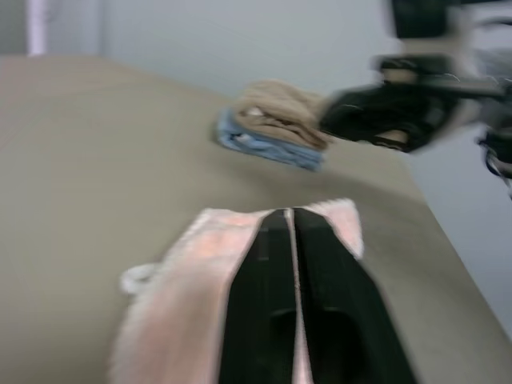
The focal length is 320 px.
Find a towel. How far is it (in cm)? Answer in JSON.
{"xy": [235, 138], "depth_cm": 42.0}
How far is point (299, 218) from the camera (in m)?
0.083
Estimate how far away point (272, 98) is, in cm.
41.1
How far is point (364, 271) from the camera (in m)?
0.068
